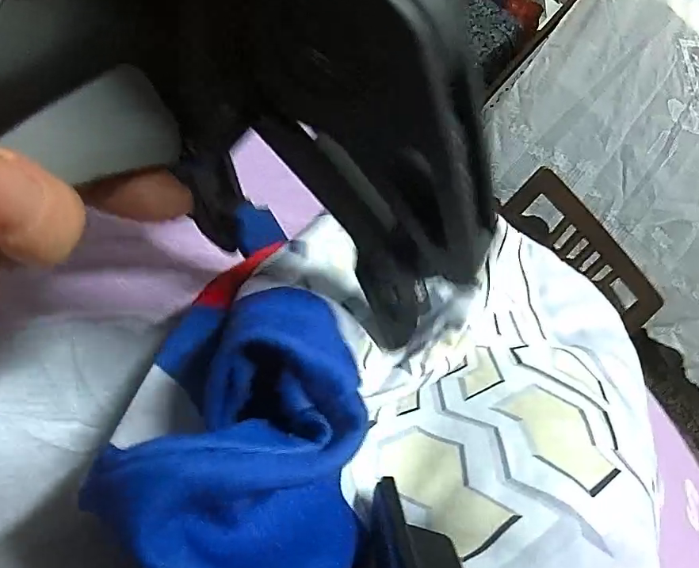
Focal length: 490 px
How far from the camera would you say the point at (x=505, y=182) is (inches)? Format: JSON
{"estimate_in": 39.3}
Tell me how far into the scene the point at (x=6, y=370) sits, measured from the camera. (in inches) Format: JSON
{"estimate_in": 4.1}
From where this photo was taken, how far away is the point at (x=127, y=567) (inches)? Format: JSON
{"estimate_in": 3.4}
